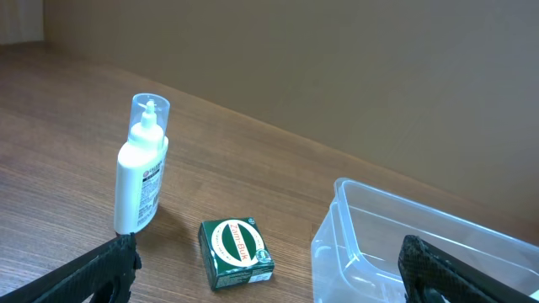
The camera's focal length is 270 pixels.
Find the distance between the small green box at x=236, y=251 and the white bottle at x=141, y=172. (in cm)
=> Just about 11.6cm.
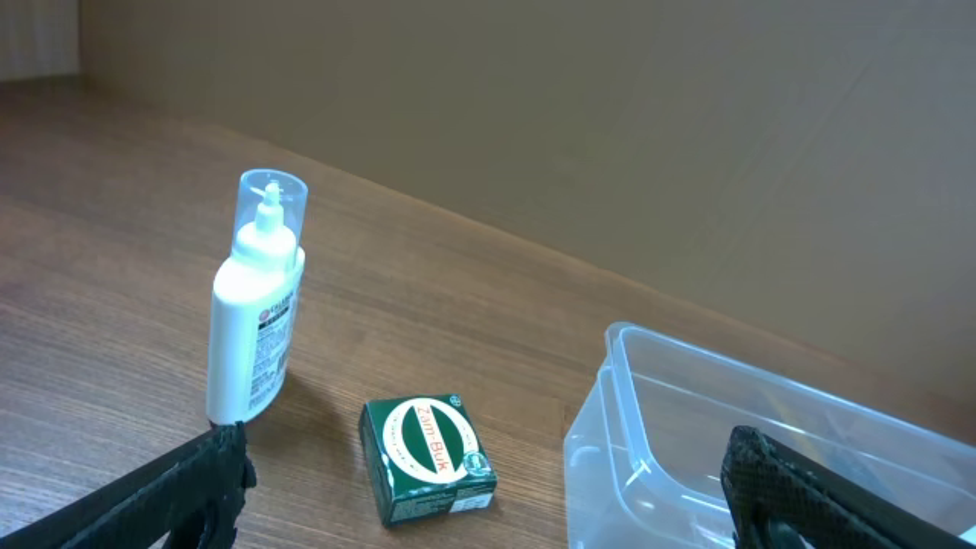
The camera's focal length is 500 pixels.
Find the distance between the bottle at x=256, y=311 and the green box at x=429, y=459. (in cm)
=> Just about 11.7cm.
